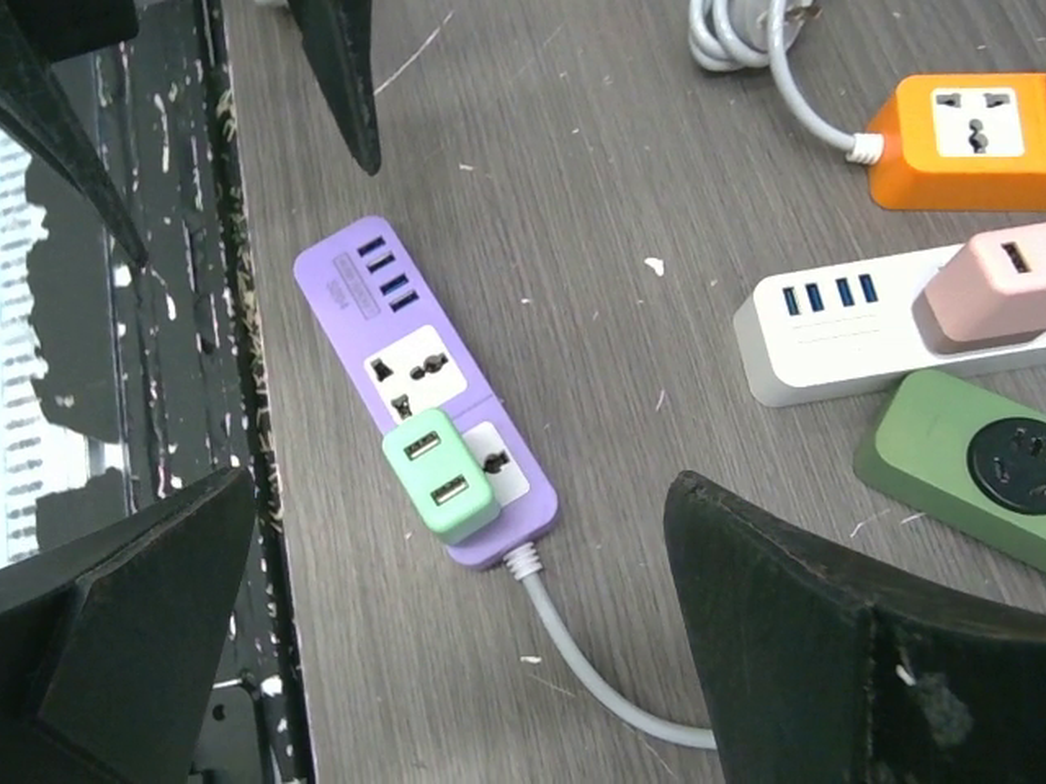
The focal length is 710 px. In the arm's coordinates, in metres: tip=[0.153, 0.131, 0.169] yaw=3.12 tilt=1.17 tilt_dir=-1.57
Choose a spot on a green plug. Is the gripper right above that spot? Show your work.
Green plug: pixel (433, 464)
Where the gripper would land: (477, 540)
Offset right in the picture ≈ -0.013 m
Offset up in the picture ≈ 0.023 m
Picture right, in the arm's axes = (cos(yaw), sin(yaw)) = (cos(3.12), sin(3.12)) = (-1.000, 0.022)
Picture up, in the arm's axes = (-sin(yaw), cos(yaw)) = (-0.022, -1.000)
Move = offset right · picture right + offset up · picture up = -0.013 · (-1.000, 0.022) + 0.023 · (-0.022, -1.000) = (0.012, -0.023) m
New position = tip + move = (0.153, 0.131) + (0.012, -0.023) = (0.165, 0.108) m
Distance to move = √(0.012² + (-0.023)²) = 0.026 m
Lined up (within 0.02 m)? 0.026 ≥ 0.02, so no
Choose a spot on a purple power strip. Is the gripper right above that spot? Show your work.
Purple power strip: pixel (406, 358)
Where the gripper would land: (477, 540)
Offset right in the picture ≈ -0.031 m
Offset up in the picture ≈ 0.077 m
Picture right, in the arm's axes = (cos(yaw), sin(yaw)) = (cos(3.12), sin(3.12)) = (-1.000, 0.022)
Picture up, in the arm's axes = (-sin(yaw), cos(yaw)) = (-0.022, -1.000)
Move = offset right · picture right + offset up · picture up = -0.031 · (-1.000, 0.022) + 0.077 · (-0.022, -1.000) = (0.029, -0.078) m
New position = tip + move = (0.153, 0.131) + (0.029, -0.078) = (0.182, 0.053) m
Distance to move = √(0.029² + (-0.078)²) = 0.083 m
Lined up (within 0.02 m)? 0.083 ≥ 0.02, so no
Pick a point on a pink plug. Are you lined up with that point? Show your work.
Pink plug: pixel (1027, 270)
Where the gripper would land: (477, 540)
Offset right in the picture ≈ 0.186 m
Offset up in the picture ≈ 0.083 m
Picture right, in the arm's axes = (cos(yaw), sin(yaw)) = (cos(3.12), sin(3.12)) = (-1.000, 0.022)
Picture up, in the arm's axes = (-sin(yaw), cos(yaw)) = (-0.022, -1.000)
Move = offset right · picture right + offset up · picture up = 0.186 · (-1.000, 0.022) + 0.083 · (-0.022, -1.000) = (-0.188, -0.079) m
New position = tip + move = (0.153, 0.131) + (-0.188, -0.079) = (-0.035, 0.052) m
Distance to move = √((-0.188)² + (-0.079)²) = 0.204 m
Lined up (within 0.02 m)? 0.204 ≥ 0.02, so no
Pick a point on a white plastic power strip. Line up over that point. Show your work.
White plastic power strip: pixel (829, 350)
Where the gripper would land: (477, 540)
Offset right in the picture ≈ 0.139 m
Offset up in the picture ≈ 0.073 m
Picture right, in the arm's axes = (cos(yaw), sin(yaw)) = (cos(3.12), sin(3.12)) = (-1.000, 0.022)
Picture up, in the arm's axes = (-sin(yaw), cos(yaw)) = (-0.022, -1.000)
Move = offset right · picture right + offset up · picture up = 0.139 · (-1.000, 0.022) + 0.073 · (-0.022, -1.000) = (-0.141, -0.070) m
New position = tip + move = (0.153, 0.131) + (-0.141, -0.070) = (0.012, 0.061) m
Distance to move = √((-0.141)² + (-0.070)²) = 0.157 m
Lined up before the move (within 0.02 m)? 0.157 ≥ 0.02, so no
